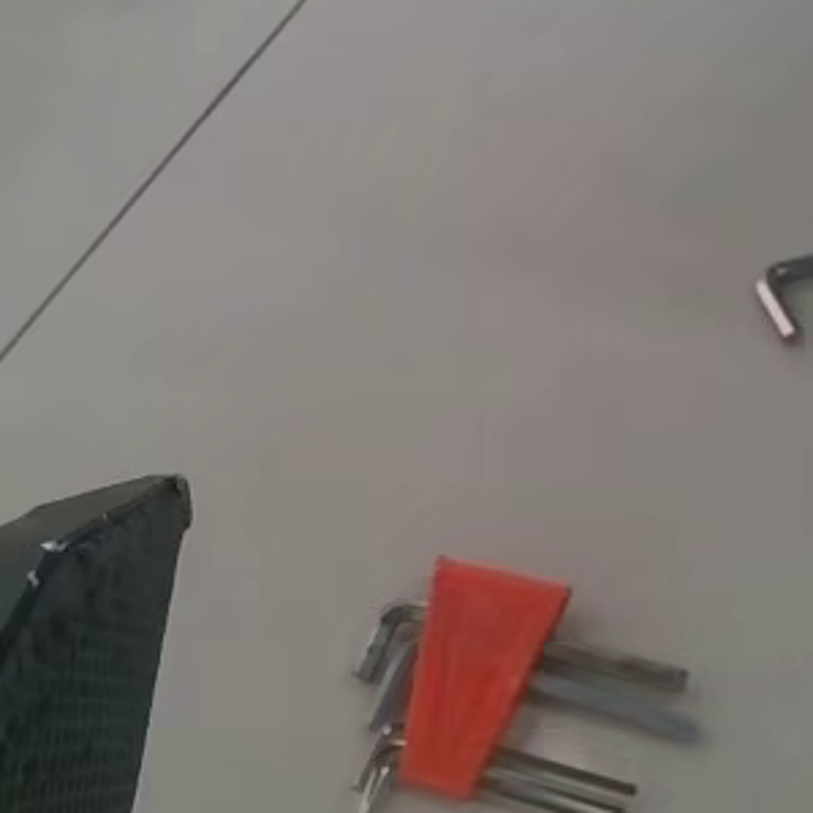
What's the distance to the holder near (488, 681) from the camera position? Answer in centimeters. 21.6 centimeters
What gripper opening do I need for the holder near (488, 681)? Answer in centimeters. 2.2 centimeters
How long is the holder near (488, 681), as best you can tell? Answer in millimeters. 48 millimeters
